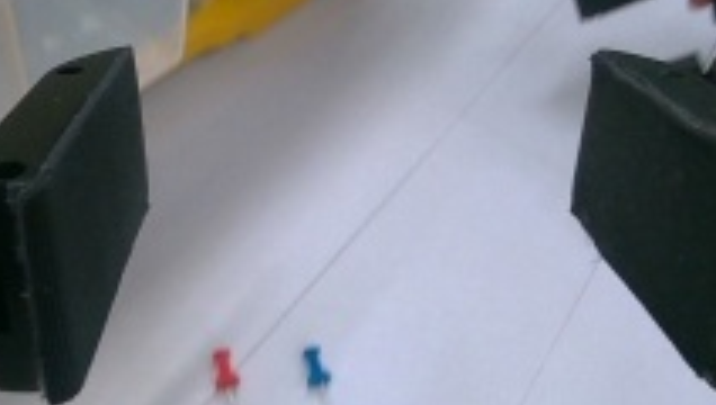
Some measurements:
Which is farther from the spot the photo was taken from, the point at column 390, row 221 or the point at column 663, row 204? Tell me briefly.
Looks like the point at column 390, row 221.
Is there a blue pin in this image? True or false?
true
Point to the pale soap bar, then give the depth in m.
No pale soap bar in view, so I can't say.
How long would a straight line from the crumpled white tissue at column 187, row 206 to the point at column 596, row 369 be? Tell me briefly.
I don't see a crumpled white tissue.
